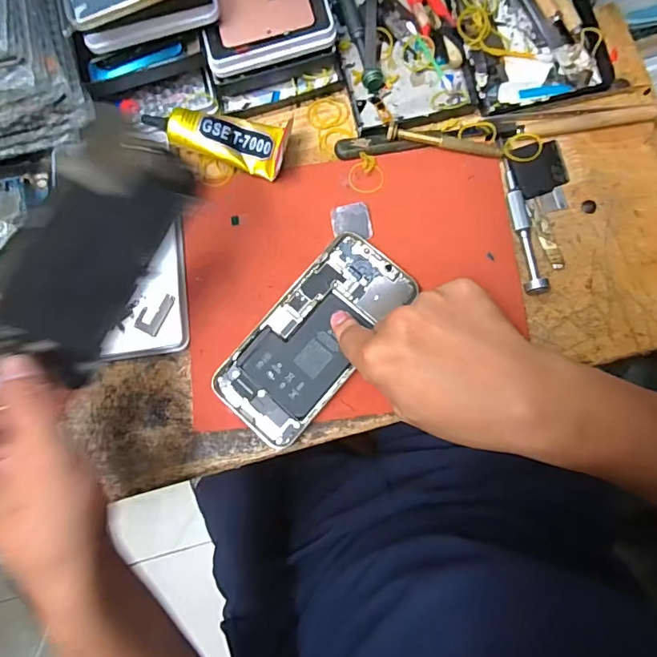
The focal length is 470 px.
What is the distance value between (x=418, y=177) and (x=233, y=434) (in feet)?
0.806

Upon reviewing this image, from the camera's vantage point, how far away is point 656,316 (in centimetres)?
34.6

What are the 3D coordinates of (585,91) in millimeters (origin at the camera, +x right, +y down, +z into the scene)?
(204, -188, 371)

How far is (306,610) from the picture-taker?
43.5cm

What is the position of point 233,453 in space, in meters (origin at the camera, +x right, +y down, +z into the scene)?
(-0.071, 0.093, 0.350)

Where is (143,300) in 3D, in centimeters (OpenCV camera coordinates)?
(-14.9, -2.2, 37.6)

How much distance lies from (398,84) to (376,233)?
0.131m

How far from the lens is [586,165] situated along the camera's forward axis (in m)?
0.369

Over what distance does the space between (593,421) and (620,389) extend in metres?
0.026

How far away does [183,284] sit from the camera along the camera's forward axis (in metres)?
0.368

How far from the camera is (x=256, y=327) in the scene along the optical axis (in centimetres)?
35.6

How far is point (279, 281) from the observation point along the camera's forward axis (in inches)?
14.36

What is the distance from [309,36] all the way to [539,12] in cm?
19.1

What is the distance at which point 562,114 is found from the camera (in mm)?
370

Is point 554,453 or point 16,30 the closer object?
point 554,453

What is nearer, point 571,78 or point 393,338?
point 393,338

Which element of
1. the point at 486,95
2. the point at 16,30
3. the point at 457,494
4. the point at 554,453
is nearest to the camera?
the point at 554,453

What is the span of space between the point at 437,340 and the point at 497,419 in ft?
0.168

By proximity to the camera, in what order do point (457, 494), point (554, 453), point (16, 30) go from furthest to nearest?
point (457, 494) → point (16, 30) → point (554, 453)

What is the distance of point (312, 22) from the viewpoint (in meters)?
0.353

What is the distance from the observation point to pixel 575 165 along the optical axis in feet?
1.213

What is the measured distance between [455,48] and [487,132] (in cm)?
7.1
